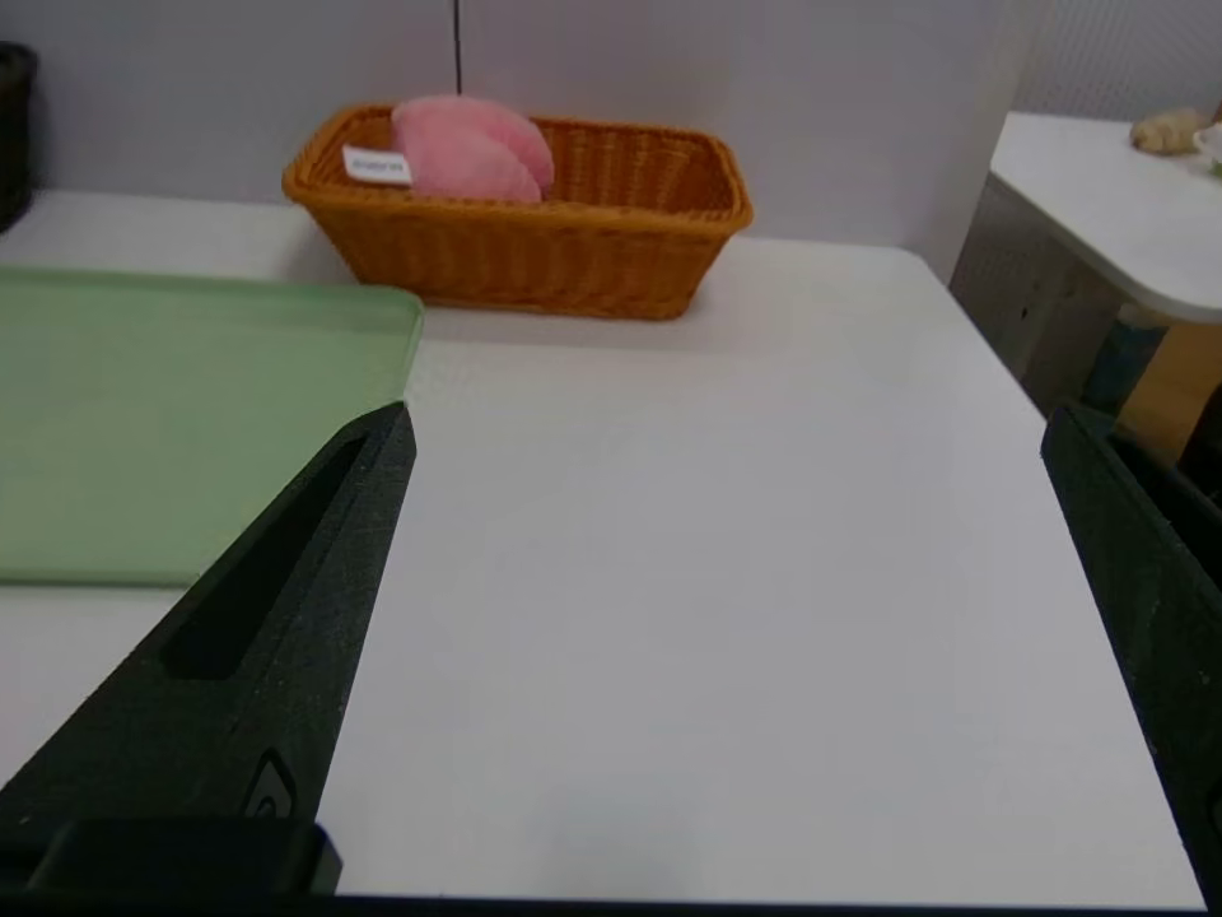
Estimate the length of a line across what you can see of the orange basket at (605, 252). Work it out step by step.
Physical size ≈ 26.8 cm
Edges: (288, 197), (738, 229)
Size in pixels = sqrt((738 - 288)^2 + (229 - 197)^2) = 451 px
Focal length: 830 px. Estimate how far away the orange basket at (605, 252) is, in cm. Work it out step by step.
Distance from the camera = focal length * physical size / size in pixels = 830 * 26.8 / 451 = 49.3 cm
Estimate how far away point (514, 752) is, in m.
0.303
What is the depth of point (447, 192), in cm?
53.6
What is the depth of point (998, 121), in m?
0.679
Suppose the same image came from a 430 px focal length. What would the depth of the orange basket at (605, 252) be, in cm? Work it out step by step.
Distance from the camera = focal length * physical size / size in pixels = 430 * 26.8 / 451 = 25.6 cm
